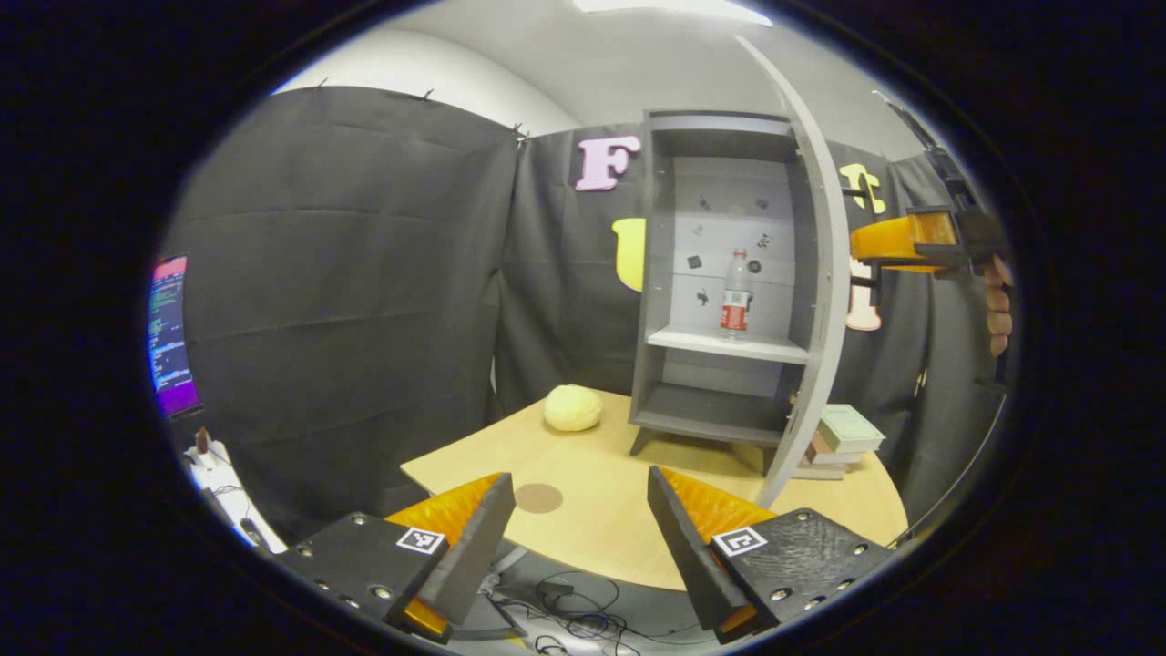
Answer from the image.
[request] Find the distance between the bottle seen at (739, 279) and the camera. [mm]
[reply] 558 millimetres
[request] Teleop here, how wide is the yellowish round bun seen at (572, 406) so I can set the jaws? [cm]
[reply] 16 centimetres
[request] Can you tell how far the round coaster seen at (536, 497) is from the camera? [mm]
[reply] 505 millimetres
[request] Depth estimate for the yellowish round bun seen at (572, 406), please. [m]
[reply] 0.78 metres
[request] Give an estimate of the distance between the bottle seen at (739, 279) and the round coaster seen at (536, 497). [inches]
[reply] 27 inches
